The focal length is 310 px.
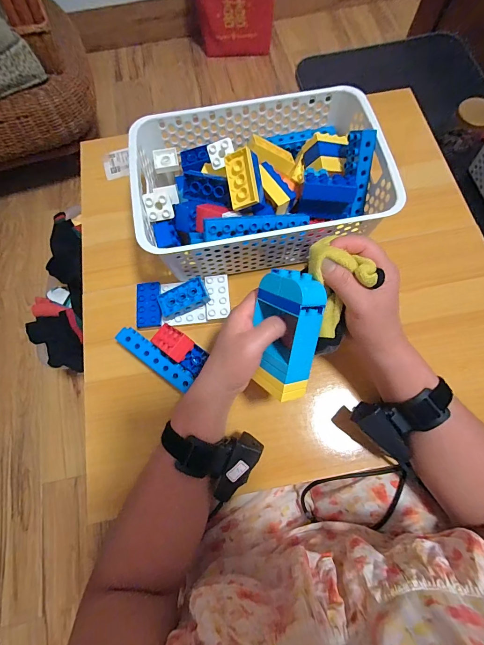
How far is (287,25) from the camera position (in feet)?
4.66

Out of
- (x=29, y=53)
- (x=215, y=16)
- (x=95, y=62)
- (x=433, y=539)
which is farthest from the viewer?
(x=95, y=62)

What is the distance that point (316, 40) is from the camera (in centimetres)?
141.5

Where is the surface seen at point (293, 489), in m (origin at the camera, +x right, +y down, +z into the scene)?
(0.068, 0.223, 0.412)

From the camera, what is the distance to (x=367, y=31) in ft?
4.62

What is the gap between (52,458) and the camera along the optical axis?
84.6 cm

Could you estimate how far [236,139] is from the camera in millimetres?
441

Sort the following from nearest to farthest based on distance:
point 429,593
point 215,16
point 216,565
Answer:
point 429,593 → point 216,565 → point 215,16

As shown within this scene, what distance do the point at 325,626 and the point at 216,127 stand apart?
1.794 ft

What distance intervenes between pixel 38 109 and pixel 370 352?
1.09 m

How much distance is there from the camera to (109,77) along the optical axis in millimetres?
1371

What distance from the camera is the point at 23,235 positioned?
3.547 ft

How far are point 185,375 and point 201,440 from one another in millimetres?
92

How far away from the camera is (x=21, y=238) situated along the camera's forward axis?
1078 mm

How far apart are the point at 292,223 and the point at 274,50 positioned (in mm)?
1500

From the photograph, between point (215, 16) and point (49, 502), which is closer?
point (49, 502)

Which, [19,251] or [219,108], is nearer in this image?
[219,108]

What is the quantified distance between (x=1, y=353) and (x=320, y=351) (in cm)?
102.0

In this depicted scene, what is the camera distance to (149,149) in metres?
0.41

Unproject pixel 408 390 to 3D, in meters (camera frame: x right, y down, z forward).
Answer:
(0.171, 0.069, 0.316)

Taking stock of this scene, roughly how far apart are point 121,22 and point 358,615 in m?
2.00

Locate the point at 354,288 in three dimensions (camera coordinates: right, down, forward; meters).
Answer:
(0.106, -0.032, 0.290)

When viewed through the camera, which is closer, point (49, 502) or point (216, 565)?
point (216, 565)
